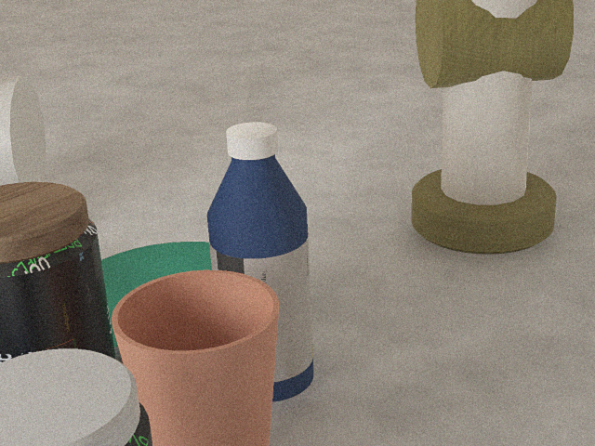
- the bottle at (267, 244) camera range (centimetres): 54.6
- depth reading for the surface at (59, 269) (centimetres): 49.2
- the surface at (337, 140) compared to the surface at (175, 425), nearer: surface at (175, 425)
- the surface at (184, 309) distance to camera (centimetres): 51.9
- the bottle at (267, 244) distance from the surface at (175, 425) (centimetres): 12.8
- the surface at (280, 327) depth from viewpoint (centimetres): 57.1
